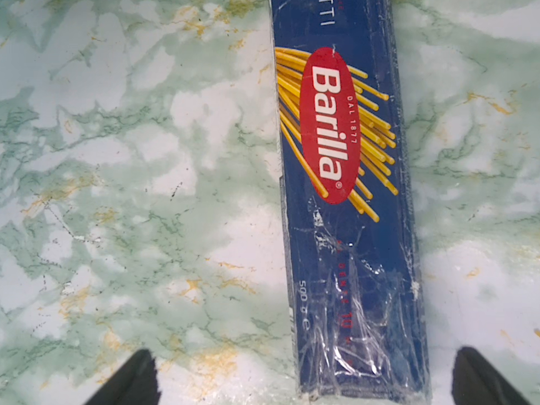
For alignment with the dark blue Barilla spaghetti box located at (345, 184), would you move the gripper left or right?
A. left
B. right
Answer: B
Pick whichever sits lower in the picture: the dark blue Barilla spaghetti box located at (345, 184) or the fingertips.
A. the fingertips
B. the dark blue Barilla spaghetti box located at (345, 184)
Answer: A
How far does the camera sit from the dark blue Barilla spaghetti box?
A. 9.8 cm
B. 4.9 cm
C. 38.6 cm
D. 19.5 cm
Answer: D
